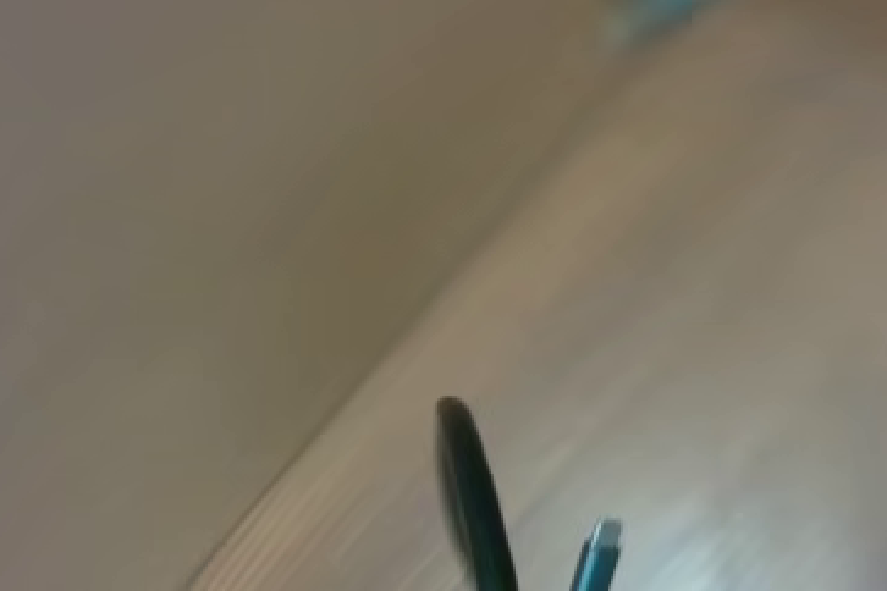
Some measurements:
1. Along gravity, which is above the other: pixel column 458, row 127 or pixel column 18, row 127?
Pixel column 18, row 127.
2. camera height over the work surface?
48.1 cm.
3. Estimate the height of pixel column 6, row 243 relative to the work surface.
26.2 cm.
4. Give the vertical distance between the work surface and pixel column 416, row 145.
10.2 cm.
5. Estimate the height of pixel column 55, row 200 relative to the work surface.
25.7 cm.
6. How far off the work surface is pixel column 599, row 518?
0.0 cm.
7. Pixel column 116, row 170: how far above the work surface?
24.4 cm.
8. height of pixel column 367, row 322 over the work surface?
3.1 cm.
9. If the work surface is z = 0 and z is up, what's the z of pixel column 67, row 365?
19.6 cm.
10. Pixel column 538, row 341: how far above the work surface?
0.0 cm.
